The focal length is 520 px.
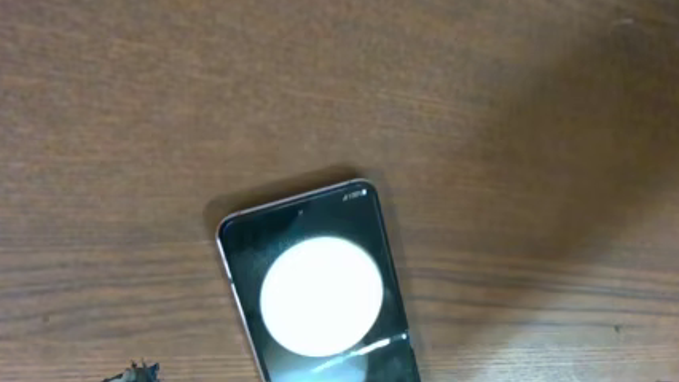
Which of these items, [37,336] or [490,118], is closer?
[37,336]

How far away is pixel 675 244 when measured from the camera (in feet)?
0.974

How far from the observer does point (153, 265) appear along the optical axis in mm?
224

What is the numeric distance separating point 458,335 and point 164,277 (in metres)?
0.145

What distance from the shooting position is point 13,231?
0.210 metres

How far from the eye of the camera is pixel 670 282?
29.9 centimetres

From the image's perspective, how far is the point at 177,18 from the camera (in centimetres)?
21.8

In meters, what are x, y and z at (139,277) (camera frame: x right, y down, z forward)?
(-0.081, 0.036, 0.223)

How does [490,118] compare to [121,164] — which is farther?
[490,118]

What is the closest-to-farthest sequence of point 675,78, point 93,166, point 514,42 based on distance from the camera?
point 93,166 < point 514,42 < point 675,78

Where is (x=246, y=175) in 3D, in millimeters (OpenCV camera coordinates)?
(-39, -6, 229)

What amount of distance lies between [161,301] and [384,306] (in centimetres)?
9.8

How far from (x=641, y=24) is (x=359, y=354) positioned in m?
0.237

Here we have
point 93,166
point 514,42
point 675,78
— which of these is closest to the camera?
point 93,166

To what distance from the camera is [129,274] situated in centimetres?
22.2

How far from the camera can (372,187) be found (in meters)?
0.237

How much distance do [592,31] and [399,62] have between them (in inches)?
4.46

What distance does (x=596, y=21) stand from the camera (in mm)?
268

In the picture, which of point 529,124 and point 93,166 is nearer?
point 93,166

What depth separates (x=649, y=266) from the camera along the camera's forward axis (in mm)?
293

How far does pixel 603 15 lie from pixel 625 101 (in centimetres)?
4.9

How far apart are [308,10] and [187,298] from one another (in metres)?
0.134

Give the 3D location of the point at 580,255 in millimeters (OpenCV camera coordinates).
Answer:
(138, 37, 279)
